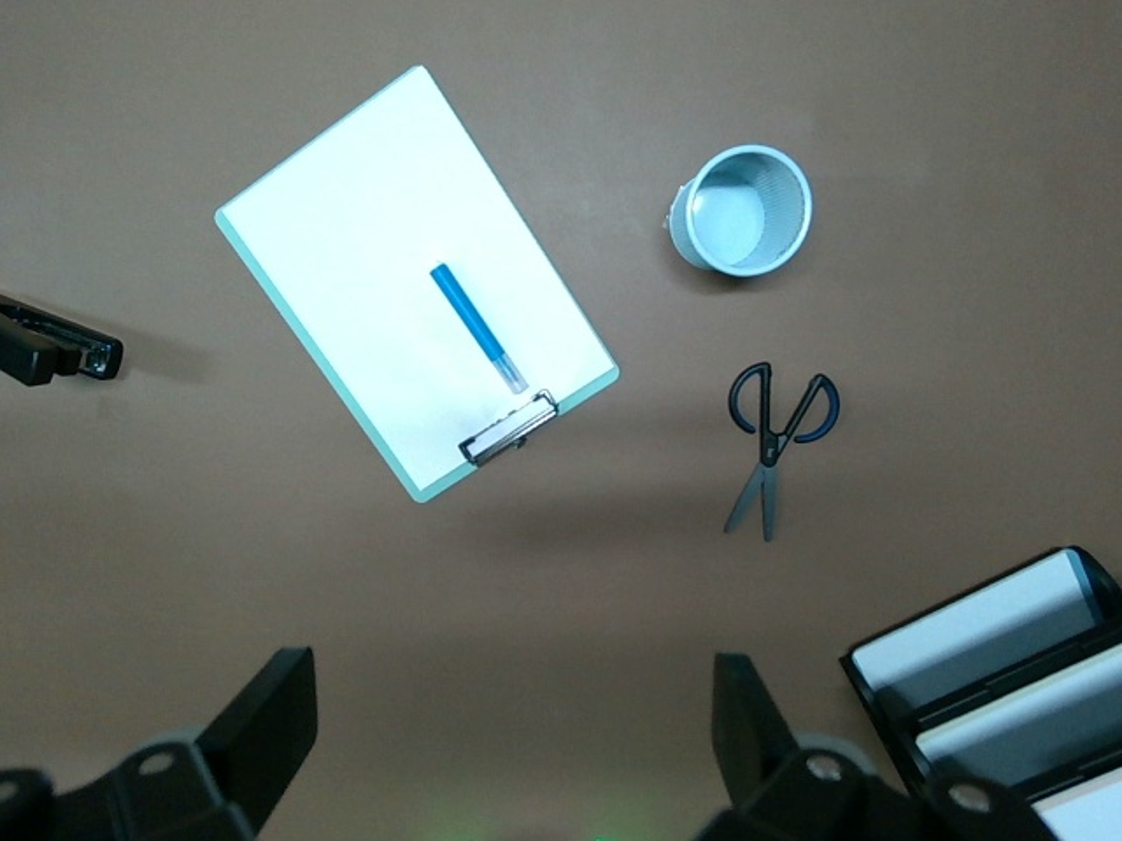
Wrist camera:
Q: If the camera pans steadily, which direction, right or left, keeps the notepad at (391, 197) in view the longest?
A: left
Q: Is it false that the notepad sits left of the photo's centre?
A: no
